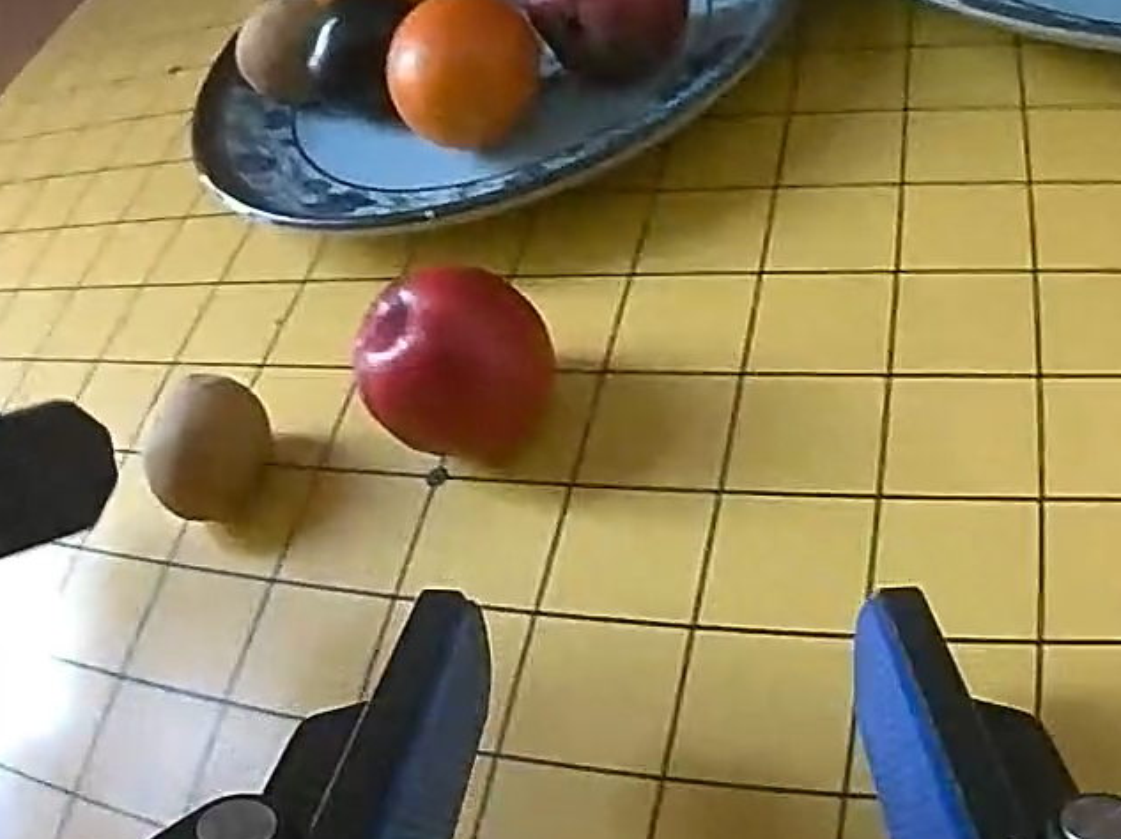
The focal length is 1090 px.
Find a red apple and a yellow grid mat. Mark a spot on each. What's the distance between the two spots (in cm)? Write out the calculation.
Red apple: at (456, 363), depth ≈ 15.5 cm
Yellow grid mat: at (1120, 354), depth ≈ 16.1 cm
Difference in the image plane ≈ 10.1 cm
Depth difference = 16.1 − 15.5 = 0.6 cm
Total distance = √(difference in the image plane² + depth difference²) = √(10.1² + 0.6²) = 10.1 cm
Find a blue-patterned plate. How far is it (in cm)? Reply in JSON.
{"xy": [270, 186], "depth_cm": 22.2}
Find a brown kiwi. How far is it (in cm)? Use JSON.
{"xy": [208, 446], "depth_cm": 16.5}
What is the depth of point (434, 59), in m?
0.204
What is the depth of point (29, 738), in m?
0.153
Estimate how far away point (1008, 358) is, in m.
0.165
